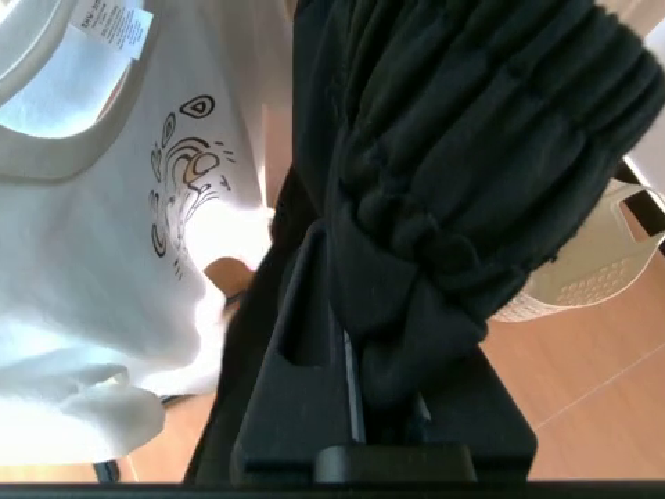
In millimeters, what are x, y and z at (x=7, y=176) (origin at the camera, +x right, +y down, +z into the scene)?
(-151, -34, 205)

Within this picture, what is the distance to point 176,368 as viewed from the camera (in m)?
0.544

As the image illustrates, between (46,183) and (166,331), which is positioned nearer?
(46,183)

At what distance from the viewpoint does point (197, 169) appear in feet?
1.770

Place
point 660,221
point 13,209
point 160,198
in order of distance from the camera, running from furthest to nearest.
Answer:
point 660,221 → point 160,198 → point 13,209

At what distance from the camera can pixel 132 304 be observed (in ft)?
1.216

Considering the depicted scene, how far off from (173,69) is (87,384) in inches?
10.13

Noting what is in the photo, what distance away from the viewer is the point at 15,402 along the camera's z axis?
25.5 cm

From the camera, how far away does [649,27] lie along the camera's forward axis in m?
1.167

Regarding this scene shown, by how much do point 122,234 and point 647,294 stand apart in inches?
61.35

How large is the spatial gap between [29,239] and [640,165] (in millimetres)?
1598

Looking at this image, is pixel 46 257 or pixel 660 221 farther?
pixel 660 221

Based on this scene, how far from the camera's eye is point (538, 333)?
132.1 centimetres

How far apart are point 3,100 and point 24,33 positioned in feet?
0.108

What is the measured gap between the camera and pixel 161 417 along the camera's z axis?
18.75 inches

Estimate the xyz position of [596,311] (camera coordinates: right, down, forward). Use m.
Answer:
(0.789, 0.184, 1.359)

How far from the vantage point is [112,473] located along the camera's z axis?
3.477ft

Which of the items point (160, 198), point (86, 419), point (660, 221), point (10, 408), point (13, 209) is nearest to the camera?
point (13, 209)

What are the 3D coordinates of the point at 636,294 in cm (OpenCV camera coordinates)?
(93.2, 13.8, 139.2)

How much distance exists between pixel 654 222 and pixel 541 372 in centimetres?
50.3

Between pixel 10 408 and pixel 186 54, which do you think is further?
pixel 186 54

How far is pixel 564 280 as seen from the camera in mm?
1263

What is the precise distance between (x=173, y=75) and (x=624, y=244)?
1134mm
